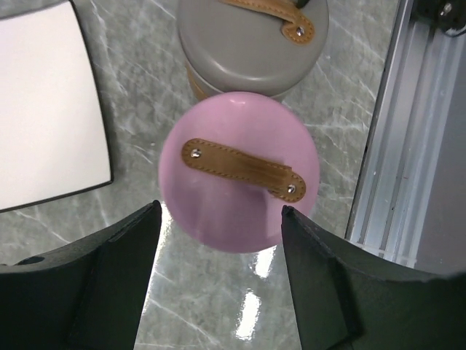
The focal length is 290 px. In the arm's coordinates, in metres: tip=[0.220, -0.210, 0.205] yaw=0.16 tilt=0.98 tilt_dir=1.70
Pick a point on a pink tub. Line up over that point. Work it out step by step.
Pink tub: at (233, 131)
Spot straight below the gripper: (220, 209)
Gap right in the picture ≈ 0.008 m
Gap up in the picture ≈ 0.048 m
Picture right, in the arm's axes = (cos(yaw), sin(yaw)) = (cos(0.16), sin(0.16)) = (0.987, 0.159)
Picture up, in the arm's axes = (-sin(yaw), cos(yaw)) = (-0.159, 0.987)
Move = gap right * picture right + gap up * picture up = 0.008 * (0.987, 0.159) + 0.048 * (-0.159, 0.987) = (0.000, 0.049) m
Goal = tip + move = (0.220, -0.210) + (0.000, 0.049) = (0.220, -0.161) m
Length of the move = sqrt(0.000^2 + 0.049^2) = 0.049 m
Lined up to begin with (within 0.02 m)? 0.049 >= 0.02, so no
